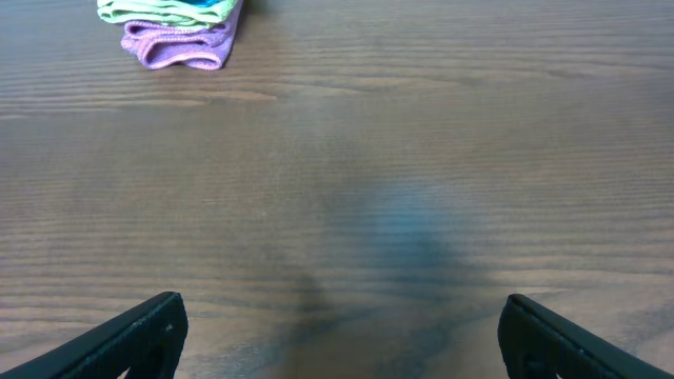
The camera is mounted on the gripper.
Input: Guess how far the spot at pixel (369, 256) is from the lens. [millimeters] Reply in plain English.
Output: The distance from the camera to the spot at pixel (369, 256) is 209 mm.
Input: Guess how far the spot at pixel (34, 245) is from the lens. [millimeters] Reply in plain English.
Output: The distance from the camera to the spot at pixel (34, 245) is 223 mm.
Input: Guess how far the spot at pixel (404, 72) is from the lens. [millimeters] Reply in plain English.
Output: The distance from the camera to the spot at pixel (404, 72) is 307 mm.
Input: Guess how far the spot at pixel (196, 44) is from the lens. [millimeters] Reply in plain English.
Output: The distance from the camera to the spot at pixel (196, 44) is 312 mm.
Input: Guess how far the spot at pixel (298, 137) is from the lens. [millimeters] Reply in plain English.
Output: The distance from the camera to the spot at pixel (298, 137) is 267 mm.
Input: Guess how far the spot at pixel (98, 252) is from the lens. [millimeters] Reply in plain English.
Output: The distance from the camera to the spot at pixel (98, 252) is 219 mm.
